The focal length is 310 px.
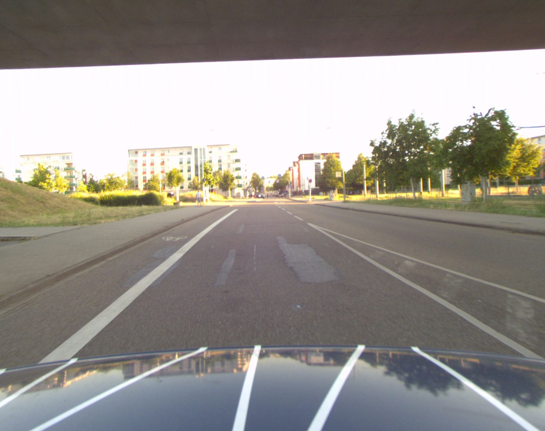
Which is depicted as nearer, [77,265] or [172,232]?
[77,265]

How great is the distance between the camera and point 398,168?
2574 centimetres

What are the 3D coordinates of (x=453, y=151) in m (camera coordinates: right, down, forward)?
(10.65, -3.80, 18.38)

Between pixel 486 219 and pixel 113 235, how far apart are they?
51.4 ft

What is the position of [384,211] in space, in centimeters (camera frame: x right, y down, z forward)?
(733, -35, 2058)

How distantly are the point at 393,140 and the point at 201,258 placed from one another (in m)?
23.9

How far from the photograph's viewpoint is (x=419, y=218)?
15.8m

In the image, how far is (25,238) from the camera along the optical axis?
33.4 ft

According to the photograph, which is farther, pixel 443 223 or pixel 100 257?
pixel 443 223

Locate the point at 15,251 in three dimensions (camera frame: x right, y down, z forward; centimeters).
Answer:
(-711, 97, 821)

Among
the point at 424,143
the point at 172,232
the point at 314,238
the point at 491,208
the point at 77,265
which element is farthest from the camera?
the point at 424,143

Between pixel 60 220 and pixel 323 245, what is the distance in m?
14.9

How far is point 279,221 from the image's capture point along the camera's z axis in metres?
15.9

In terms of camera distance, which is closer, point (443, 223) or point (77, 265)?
point (77, 265)

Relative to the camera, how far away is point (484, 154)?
17.5m

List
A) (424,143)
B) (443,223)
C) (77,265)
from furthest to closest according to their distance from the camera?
(424,143) → (443,223) → (77,265)

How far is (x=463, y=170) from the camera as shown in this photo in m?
20.0

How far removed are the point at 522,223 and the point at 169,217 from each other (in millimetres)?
16790

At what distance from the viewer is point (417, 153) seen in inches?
1010

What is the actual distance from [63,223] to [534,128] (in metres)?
30.9

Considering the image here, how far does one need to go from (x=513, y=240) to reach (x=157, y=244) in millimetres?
10971

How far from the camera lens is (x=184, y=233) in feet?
39.2

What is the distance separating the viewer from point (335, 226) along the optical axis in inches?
530
